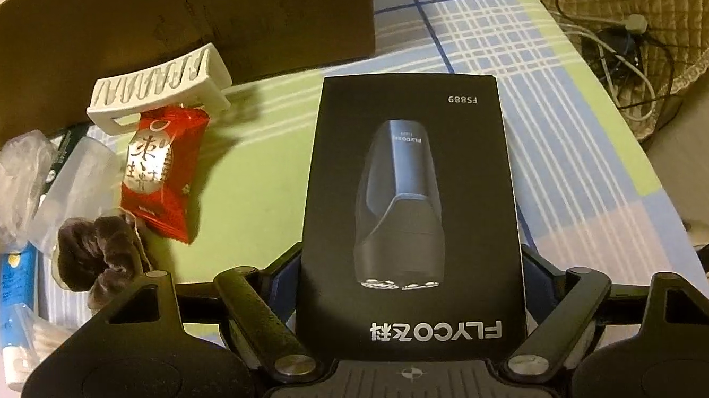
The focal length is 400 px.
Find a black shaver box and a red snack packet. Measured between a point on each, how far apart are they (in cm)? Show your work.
Black shaver box: pixel (411, 258), depth ≈ 10.8 cm
Red snack packet: pixel (166, 141), depth ≈ 17.2 cm
Gap across the image ≈ 12.8 cm
Depth gap = 17.2 - 10.8 = 6.4 cm
Distance = sqrt(gap across the image^2 + depth gap^2) = sqrt(12.8^2 + 6.4^2) = 14.3 cm
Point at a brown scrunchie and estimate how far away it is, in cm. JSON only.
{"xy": [101, 256], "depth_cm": 14.5}
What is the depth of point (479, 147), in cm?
12.7
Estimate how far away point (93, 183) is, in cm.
17.2
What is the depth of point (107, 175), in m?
0.179
